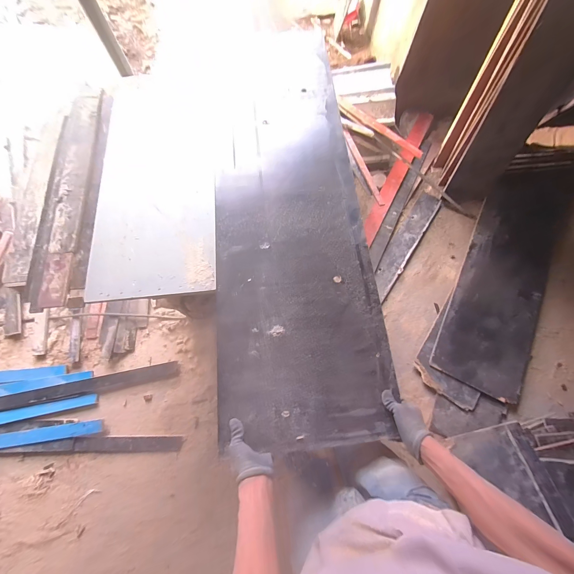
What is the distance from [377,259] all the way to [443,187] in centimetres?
70.3

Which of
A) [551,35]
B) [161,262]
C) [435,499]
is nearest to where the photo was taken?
[435,499]

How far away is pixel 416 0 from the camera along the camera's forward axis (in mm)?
1394

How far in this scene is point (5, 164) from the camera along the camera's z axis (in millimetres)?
1610

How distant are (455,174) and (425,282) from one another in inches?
27.87

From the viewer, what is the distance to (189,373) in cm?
149.2

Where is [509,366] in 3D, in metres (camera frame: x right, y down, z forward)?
(1.241, 0.442, 1.421)

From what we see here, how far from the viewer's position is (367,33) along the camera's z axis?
2.059 m

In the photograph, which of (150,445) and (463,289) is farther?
(463,289)

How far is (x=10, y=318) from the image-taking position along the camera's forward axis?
150.1 centimetres

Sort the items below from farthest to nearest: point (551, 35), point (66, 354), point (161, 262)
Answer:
point (66, 354)
point (551, 35)
point (161, 262)

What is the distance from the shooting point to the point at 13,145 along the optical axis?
1679 millimetres

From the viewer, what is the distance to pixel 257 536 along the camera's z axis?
0.419 meters

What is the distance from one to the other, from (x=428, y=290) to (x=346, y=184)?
1.156 m

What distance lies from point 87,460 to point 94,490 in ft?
0.474

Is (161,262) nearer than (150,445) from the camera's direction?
Yes

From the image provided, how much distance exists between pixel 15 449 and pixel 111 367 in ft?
1.870

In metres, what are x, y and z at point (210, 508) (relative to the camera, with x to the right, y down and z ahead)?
(-0.402, 1.169, 1.347)

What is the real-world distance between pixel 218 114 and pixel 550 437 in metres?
2.127

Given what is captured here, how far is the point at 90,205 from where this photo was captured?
77.3 cm

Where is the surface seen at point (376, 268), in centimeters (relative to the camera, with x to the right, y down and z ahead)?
(56.7, -11.9, 161.7)

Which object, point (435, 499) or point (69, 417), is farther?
point (69, 417)

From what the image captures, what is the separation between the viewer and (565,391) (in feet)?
4.629
